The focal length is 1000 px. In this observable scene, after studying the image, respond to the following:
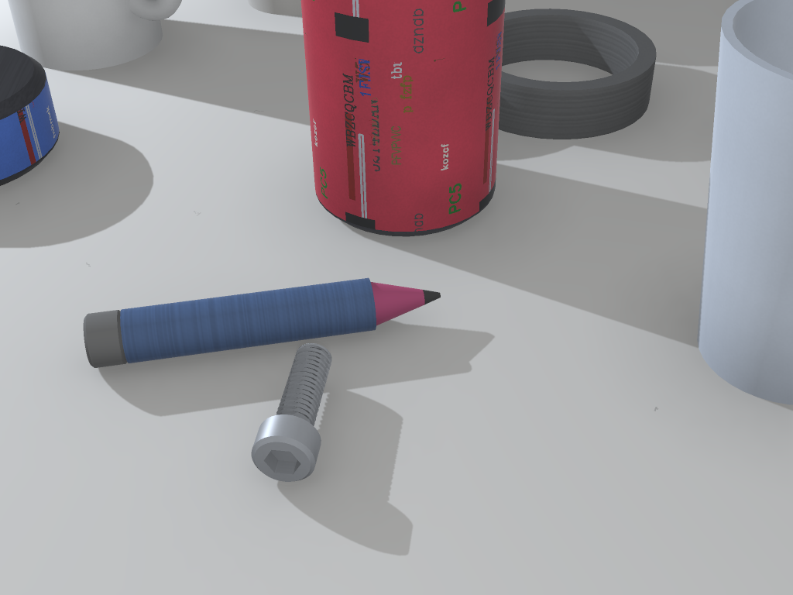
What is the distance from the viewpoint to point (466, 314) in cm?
35.1

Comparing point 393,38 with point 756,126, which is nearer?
point 756,126

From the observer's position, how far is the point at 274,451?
0.947 feet

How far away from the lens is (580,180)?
0.420m

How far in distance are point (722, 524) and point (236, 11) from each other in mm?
414

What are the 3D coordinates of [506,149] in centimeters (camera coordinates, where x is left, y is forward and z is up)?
(-4.8, 44.2, 6.5)

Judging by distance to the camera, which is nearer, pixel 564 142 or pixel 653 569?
pixel 653 569

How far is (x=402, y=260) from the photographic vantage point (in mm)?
377

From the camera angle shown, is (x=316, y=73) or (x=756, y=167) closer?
(x=756, y=167)

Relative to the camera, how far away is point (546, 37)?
0.507 metres

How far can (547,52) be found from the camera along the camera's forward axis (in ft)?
1.680

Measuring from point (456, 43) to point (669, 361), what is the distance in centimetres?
12.8

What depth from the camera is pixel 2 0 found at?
0.591m

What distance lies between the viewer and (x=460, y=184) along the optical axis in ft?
1.238

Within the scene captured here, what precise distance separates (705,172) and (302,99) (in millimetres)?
191

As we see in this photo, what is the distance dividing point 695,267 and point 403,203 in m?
0.111

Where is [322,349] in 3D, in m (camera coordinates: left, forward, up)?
(0.023, 0.316, -0.016)
